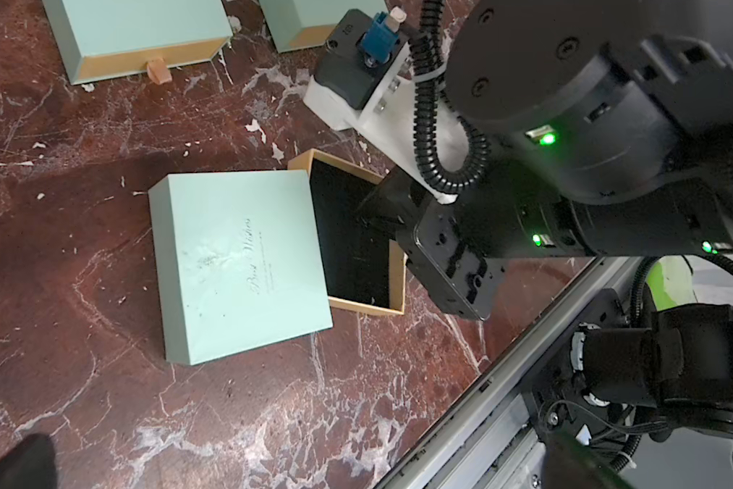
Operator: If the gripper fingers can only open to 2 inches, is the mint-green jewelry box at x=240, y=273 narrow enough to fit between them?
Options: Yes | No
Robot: No
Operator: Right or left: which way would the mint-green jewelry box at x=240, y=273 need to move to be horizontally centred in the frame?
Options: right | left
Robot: right
